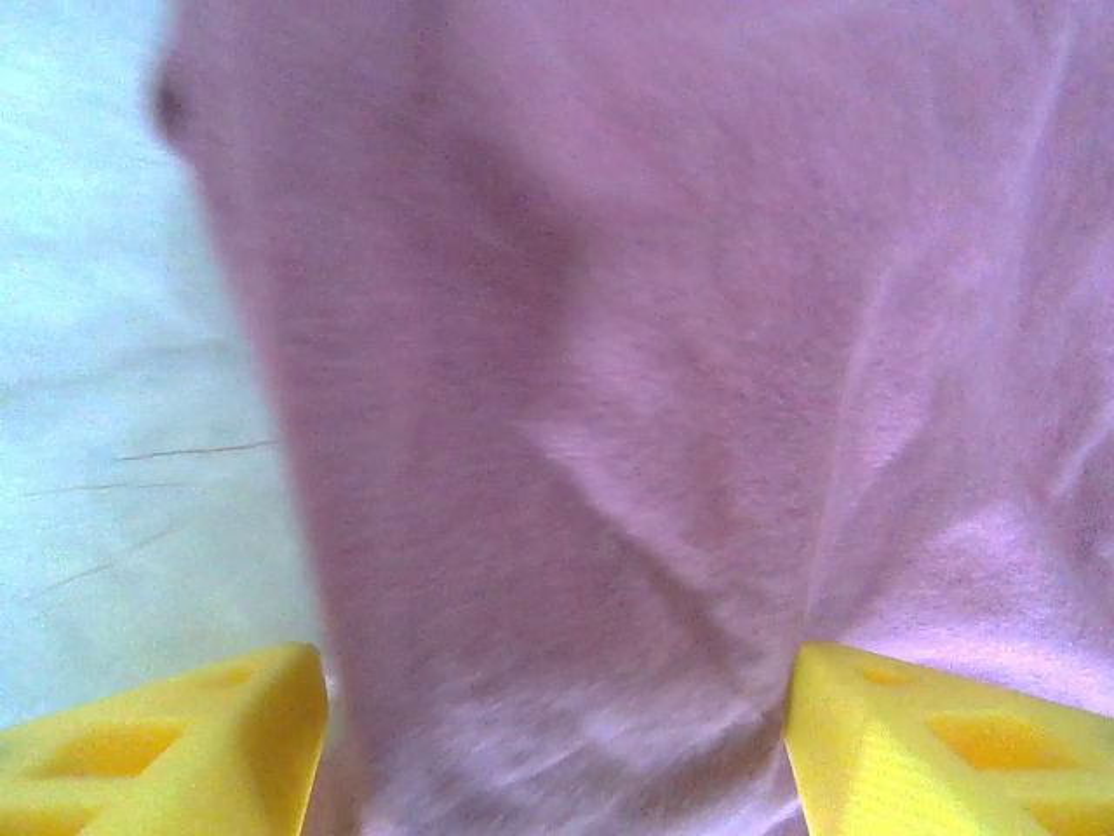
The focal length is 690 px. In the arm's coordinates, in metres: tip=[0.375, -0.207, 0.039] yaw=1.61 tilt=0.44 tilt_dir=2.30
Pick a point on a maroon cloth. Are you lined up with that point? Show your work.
Maroon cloth: pixel (575, 403)
Where the gripper would land: (532, 649)
Offset right in the image ~ 0.008 m
Offset up in the image ~ 0.036 m
Image right, in the arm's axes = (cos(yaw), sin(yaw)) = (cos(1.61), sin(1.61)) = (-0.039, 0.999)
Image up, in the arm's axes = (-sin(yaw), cos(yaw)) = (-0.999, -0.039)
Move = offset right * image right + offset up * image up = 0.008 * (-0.039, 0.999) + 0.036 * (-0.999, -0.039) = (-0.036, 0.007) m
Goal = tip + move = (0.375, -0.207) + (-0.036, 0.007) = (0.339, -0.200) m
Length of the move = sqrt((-0.036)**2 + 0.007**2) = 0.037 m
Lined up (within 0.02 m)? 0.037 >= 0.02, so no
